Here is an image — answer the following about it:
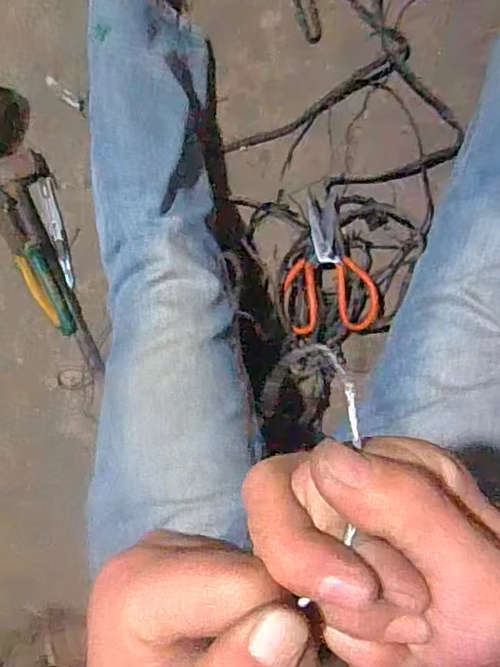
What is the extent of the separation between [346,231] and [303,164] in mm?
107

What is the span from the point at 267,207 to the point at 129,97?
0.227 metres

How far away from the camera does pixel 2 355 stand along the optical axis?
0.811 m

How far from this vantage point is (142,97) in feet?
2.114

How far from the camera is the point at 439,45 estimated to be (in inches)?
30.40

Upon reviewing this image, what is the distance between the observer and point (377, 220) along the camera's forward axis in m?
0.761

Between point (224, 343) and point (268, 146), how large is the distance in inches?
12.89

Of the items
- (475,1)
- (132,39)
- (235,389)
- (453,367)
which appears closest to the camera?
(453,367)

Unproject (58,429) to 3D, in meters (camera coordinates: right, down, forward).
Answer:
(-0.282, 0.142, 0.803)

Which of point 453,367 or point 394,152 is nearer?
point 453,367

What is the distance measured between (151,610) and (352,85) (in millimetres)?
745

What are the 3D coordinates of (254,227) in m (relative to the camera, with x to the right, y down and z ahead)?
(0.005, -0.141, 0.782)

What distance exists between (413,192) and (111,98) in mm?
390

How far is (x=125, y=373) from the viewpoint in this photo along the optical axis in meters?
0.558

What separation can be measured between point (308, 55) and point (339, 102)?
7.6 cm

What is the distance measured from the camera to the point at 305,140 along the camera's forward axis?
77.4 centimetres

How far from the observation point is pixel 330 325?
29.72 inches

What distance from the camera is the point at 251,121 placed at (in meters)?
0.772

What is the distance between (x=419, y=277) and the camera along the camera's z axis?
59.9 cm

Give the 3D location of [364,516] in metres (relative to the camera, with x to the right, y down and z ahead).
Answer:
(0.029, 0.047, 0.141)

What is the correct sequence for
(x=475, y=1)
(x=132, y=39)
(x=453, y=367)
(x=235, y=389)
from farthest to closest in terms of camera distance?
(x=475, y=1) → (x=132, y=39) → (x=235, y=389) → (x=453, y=367)

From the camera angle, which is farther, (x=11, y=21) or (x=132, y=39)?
(x=11, y=21)
